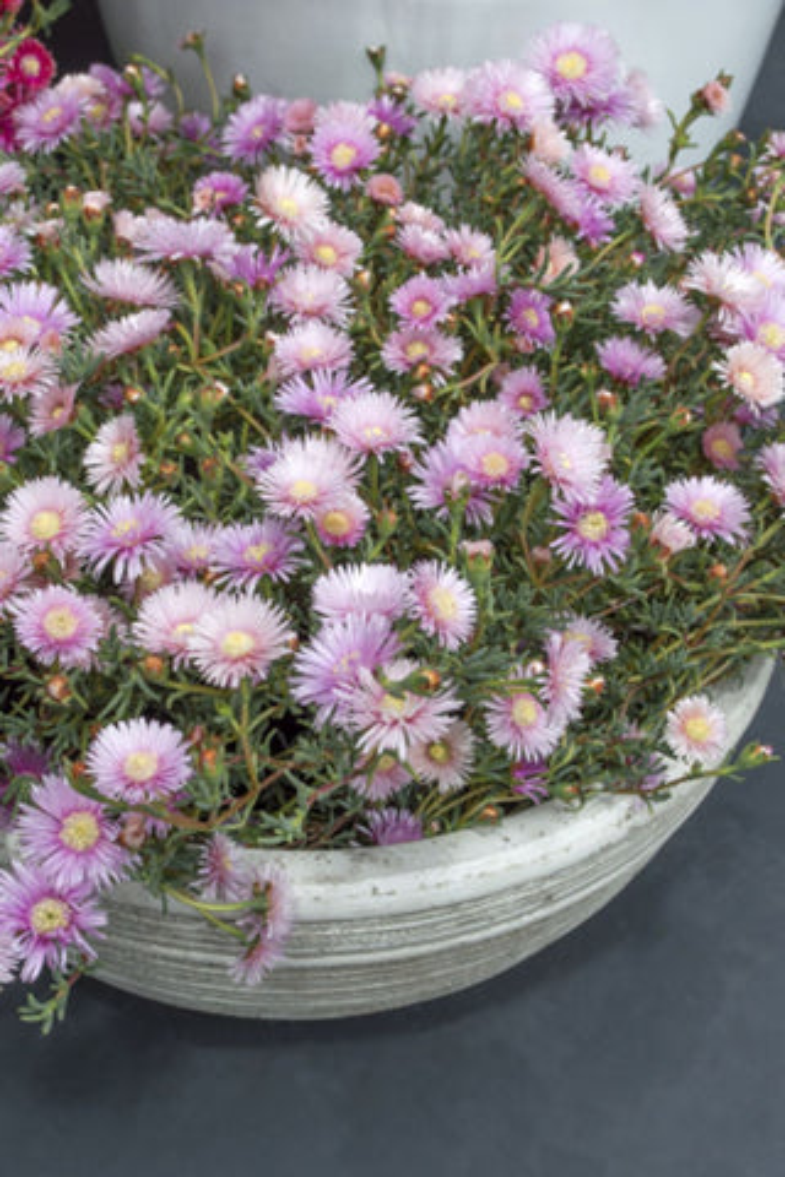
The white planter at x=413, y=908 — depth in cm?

81.8 cm

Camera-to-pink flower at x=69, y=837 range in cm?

77.8 cm

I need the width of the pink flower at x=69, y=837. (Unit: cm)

4.3 cm

